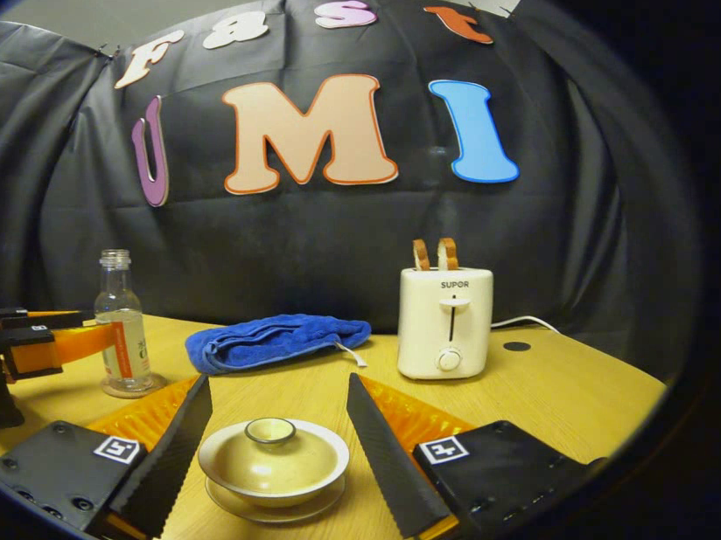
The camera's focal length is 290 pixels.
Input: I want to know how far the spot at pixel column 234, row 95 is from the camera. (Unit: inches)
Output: 21.2 inches
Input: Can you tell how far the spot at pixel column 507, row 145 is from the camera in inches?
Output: 22.0 inches
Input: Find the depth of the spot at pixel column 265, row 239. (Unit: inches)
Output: 23.8 inches
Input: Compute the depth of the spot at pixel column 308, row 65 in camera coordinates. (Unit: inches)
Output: 21.7 inches
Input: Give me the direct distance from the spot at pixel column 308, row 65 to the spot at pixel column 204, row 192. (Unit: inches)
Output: 18.8 inches
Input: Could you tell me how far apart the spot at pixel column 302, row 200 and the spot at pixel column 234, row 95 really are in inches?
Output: 14.9 inches
